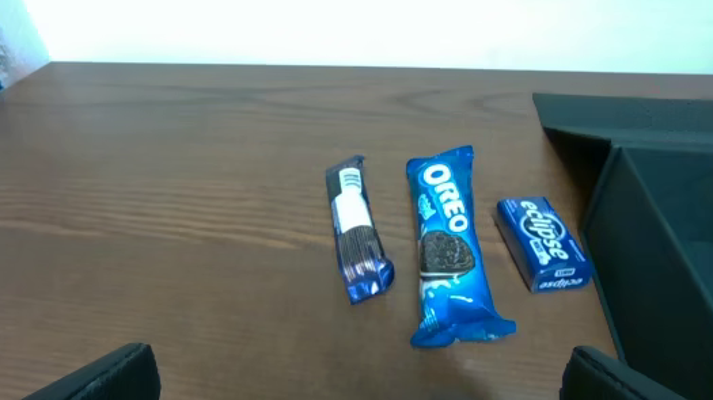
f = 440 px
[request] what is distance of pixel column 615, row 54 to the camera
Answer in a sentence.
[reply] Pixel column 615, row 54 has a depth from the camera of 0.573m.
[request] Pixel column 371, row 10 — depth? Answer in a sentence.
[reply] Pixel column 371, row 10 appears at a camera distance of 0.576m.
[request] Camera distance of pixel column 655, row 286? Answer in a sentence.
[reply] In camera coordinates, pixel column 655, row 286 has a depth of 0.238m.
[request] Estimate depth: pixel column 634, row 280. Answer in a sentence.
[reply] The z-distance from the camera to pixel column 634, row 280 is 0.258m.
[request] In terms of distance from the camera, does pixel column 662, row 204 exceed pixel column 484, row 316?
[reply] yes
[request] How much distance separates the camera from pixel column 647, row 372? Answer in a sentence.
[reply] Pixel column 647, row 372 appears at a camera distance of 0.235m.
